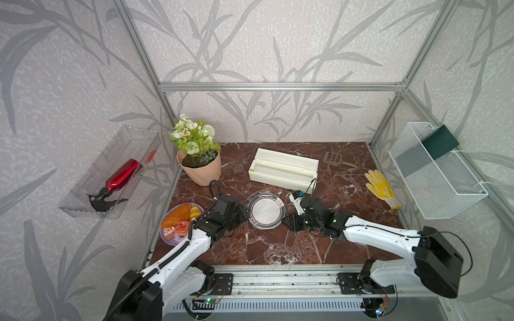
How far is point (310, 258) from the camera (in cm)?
81.2
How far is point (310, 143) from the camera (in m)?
1.25
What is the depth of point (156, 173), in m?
0.99
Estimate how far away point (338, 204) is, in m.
0.97
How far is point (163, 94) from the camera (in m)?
0.97
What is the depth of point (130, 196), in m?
0.64
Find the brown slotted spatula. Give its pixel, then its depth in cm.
(333, 158), 112.7 cm
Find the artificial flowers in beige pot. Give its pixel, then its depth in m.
(198, 154), 0.928 m
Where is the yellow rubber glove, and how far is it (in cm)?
(378, 187), 101.7 cm
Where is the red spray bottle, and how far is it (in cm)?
(101, 201), 59.8 cm
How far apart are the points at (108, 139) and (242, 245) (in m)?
0.65
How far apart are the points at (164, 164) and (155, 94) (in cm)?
36.0
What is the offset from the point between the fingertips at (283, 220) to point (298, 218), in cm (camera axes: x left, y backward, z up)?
-5.0, 8.5, 3.3
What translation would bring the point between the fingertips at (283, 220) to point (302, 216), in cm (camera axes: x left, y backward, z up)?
-6.0, 9.3, 4.1
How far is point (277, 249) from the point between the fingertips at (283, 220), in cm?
13.6
